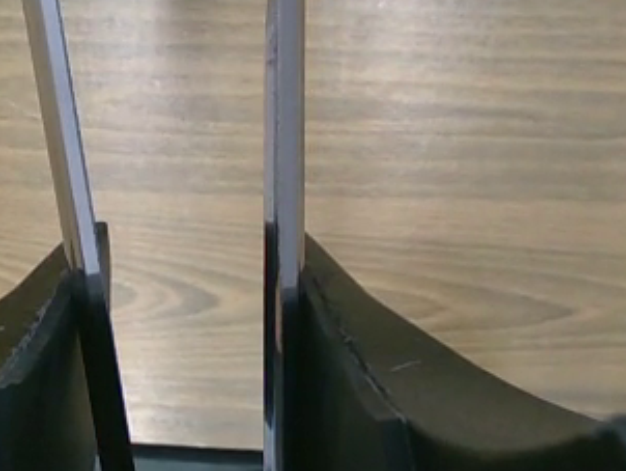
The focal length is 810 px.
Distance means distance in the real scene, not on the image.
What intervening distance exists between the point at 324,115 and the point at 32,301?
166 millimetres

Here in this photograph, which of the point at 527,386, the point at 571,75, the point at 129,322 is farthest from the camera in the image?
the point at 527,386

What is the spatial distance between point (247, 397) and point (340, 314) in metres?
0.22

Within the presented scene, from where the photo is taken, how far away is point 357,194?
0.27m

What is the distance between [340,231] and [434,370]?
0.638ft

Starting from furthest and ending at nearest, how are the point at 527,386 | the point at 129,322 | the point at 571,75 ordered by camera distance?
the point at 527,386 → the point at 129,322 → the point at 571,75

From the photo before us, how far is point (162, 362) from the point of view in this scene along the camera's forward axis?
301 mm

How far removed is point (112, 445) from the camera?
0.376ft

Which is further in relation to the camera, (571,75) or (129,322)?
(129,322)

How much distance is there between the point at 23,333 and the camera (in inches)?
3.60

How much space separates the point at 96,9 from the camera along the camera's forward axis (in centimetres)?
23.4

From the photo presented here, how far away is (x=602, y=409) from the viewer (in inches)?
12.89

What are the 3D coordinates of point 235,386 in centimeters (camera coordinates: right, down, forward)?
(-3.0, 5.7, 30.9)

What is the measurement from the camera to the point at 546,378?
0.32 m

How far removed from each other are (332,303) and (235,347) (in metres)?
0.20

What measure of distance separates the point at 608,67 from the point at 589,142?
0.02 metres

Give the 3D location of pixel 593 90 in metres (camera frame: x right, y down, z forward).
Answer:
(0.085, -0.045, 0.262)

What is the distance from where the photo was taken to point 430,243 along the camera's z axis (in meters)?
0.28

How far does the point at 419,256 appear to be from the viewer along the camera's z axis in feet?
0.94

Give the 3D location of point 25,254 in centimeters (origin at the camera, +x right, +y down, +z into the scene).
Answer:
(-10.1, 0.7, 27.4)

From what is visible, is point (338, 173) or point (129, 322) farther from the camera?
point (129, 322)

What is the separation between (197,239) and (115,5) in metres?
0.08
